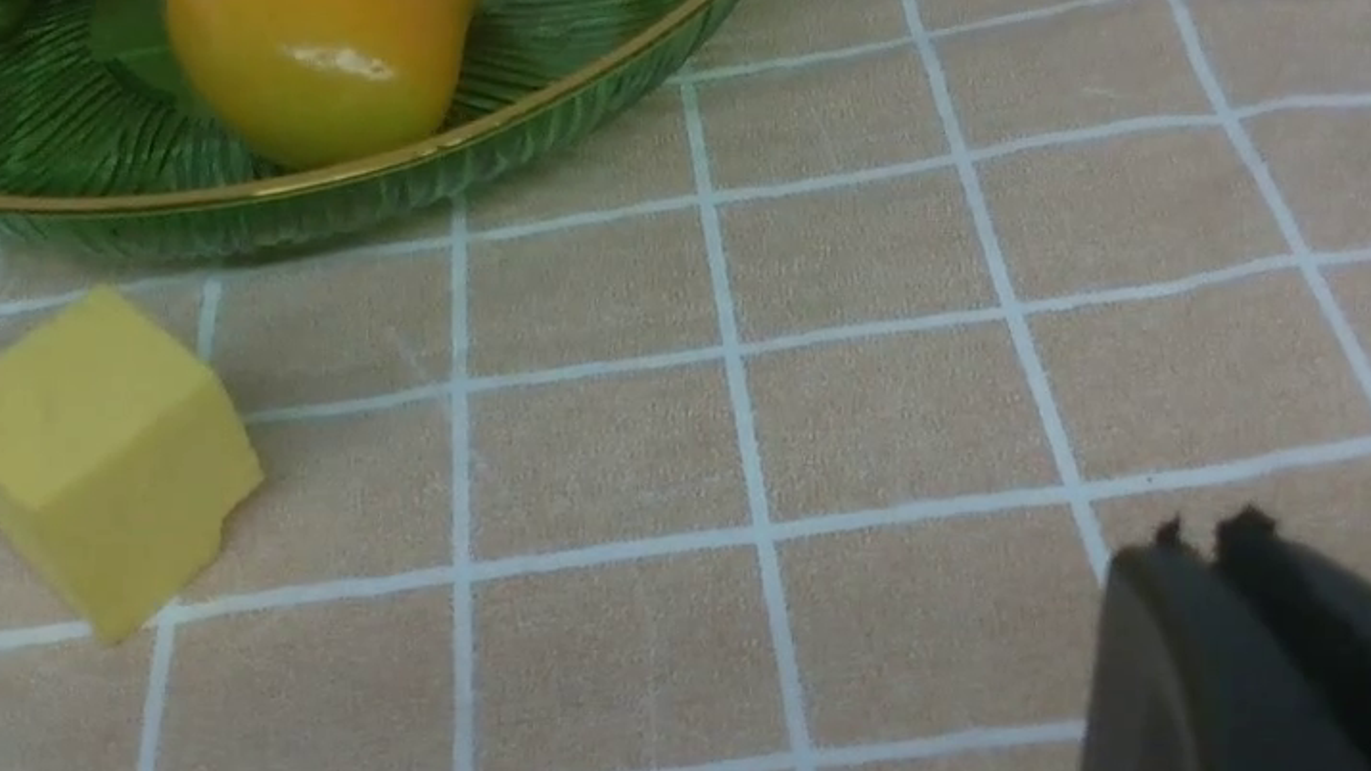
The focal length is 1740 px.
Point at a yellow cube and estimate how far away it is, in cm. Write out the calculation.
Position in the image: (89, 426)
Endpoints: (26, 336), (194, 574)
Span in pixels = √((194 - 26)² + (574 - 336)²) = 291 px
True span ≈ 4.7 cm
Distance = focal length · true span / span in pixels = 1740 · 4.7 / 291 = 28.1 cm
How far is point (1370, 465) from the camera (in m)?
0.261
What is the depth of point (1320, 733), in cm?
8.8
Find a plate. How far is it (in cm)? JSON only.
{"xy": [39, 139], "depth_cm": 37.6}
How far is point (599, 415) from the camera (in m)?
0.295
